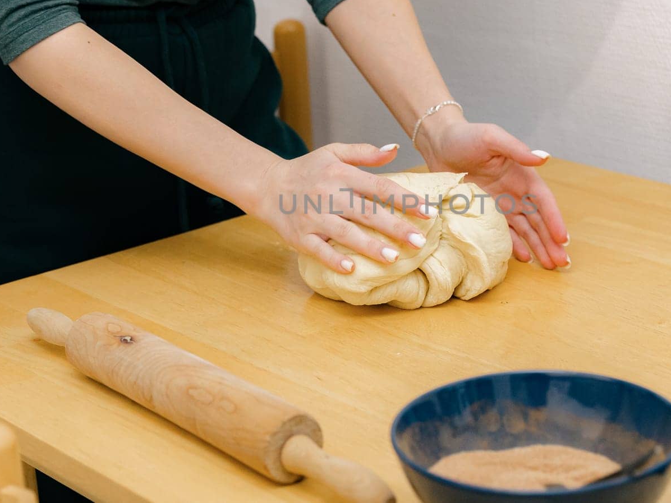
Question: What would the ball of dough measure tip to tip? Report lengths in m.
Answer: 0.18 metres.

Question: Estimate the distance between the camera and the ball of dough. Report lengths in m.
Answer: 1.27 metres.

